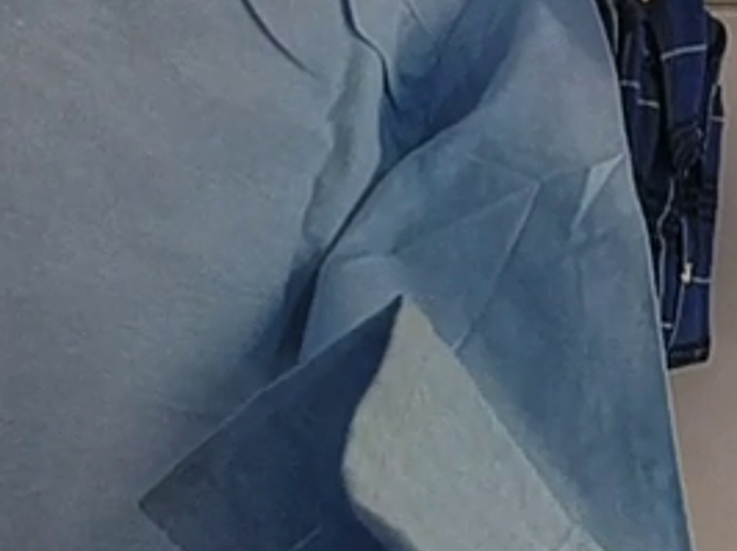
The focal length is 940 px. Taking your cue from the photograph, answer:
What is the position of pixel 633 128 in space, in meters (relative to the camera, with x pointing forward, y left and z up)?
(0.476, -0.137, 0.079)

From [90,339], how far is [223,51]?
0.340 ft

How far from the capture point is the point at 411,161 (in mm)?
370

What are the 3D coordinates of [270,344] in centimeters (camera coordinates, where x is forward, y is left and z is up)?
(33.8, 3.6, -2.4)

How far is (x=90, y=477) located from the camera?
0.267m

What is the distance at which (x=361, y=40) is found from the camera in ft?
1.212

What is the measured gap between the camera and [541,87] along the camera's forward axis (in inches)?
15.14

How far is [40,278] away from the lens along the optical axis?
0.250 metres

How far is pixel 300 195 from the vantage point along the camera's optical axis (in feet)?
1.139

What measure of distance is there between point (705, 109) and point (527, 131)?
0.854ft

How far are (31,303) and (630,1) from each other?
0.354 meters

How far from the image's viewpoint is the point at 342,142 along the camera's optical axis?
0.364 metres

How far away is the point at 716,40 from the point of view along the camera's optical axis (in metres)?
0.610

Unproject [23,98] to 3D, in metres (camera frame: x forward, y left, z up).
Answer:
(0.240, 0.094, 0.048)

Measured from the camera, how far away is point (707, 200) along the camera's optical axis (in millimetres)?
641

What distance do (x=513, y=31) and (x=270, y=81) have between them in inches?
4.91

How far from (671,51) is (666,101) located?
0.031 meters

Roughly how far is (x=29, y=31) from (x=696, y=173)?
0.468 m
